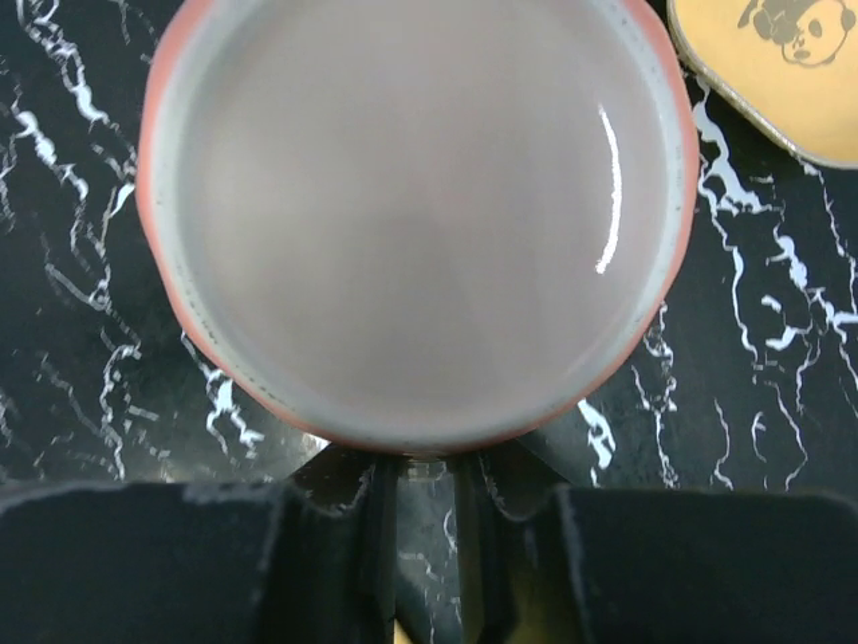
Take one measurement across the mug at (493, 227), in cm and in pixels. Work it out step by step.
Physical size ~ 7.6 cm
Edge pixels: (144, 227), (689, 227)
Size in the image = 689 - 144 = 545 px
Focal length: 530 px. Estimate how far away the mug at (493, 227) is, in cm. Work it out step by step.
Distance = focal length * physical size / size in the image = 530 * 7.6 / 545 = 7.4 cm
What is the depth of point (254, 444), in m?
0.295
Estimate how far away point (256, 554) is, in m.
0.034
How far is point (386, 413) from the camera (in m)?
0.083
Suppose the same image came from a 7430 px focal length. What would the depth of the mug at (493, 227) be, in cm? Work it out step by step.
Distance = focal length * physical size / size in the image = 7430 * 7.6 / 545 = 103.6 cm
